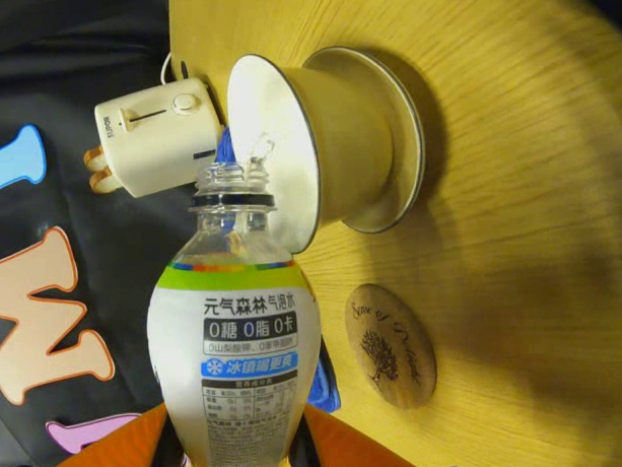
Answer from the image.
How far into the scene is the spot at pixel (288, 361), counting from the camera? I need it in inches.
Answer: Approximately 3.1 inches.
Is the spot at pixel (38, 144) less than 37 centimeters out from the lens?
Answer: No.
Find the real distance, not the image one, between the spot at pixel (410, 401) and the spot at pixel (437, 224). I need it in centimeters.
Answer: Straight line: 12.8 centimeters.
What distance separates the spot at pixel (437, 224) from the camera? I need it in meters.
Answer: Close to 0.128 meters.
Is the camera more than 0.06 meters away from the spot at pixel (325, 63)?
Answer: Yes.
